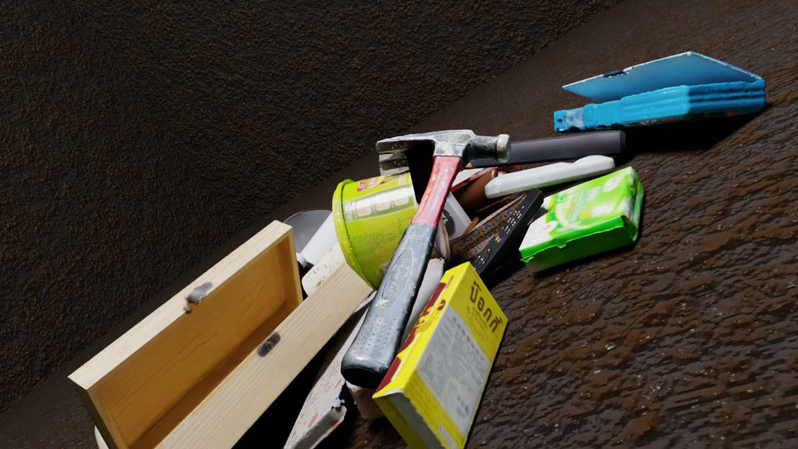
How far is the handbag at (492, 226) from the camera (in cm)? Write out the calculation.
Edge pixels: (450, 250), (528, 195)
Real span across the view ≈ 10.8 cm
Span in the image = sqrt((528 - 450)^2 + (250 - 195)^2) = 95 px
Focal length ≈ 570 px
Depth = focal length * real span / span in the image = 570 * 10.8 / 95 = 64.8 cm
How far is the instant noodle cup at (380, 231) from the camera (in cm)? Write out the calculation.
Edge pixels: (374, 176), (374, 290)
Real span across the view ≈ 13.2 cm
Span in the image = 290 - 176 = 114 px
Depth = focal length * real span / span in the image = 570 * 13.2 / 114 = 66.0 cm
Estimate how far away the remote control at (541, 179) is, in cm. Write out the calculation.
Edge pixels: (485, 189), (614, 161)
Real span across the view ≈ 14.0 cm
Span in the image = sqrt((614 - 485)^2 + (189 - 161)^2) = 132 px
Depth = focal length * real span / span in the image = 570 * 14.0 / 132 = 60.5 cm
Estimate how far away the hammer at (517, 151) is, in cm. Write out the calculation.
Edge pixels: (380, 170), (625, 140)
Real span across the view ≈ 30.4 cm
Span in the image = sqrt((625 - 380)^2 + (170 - 140)^2) = 247 px
Depth = focal length * real span / span in the image = 570 * 30.4 / 247 = 70.2 cm
